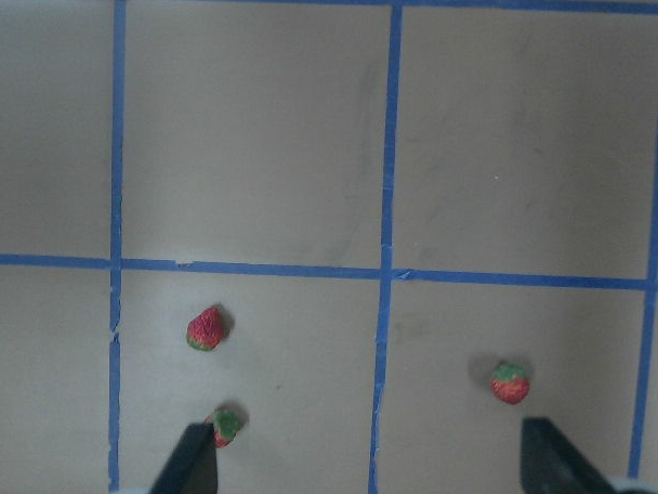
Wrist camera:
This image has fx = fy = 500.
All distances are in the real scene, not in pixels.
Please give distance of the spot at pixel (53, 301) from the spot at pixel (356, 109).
About 12.8 inches.
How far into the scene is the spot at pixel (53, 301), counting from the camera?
The camera is 18.0 inches from the spot at pixel (53, 301).
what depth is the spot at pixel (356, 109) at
About 17.3 inches.
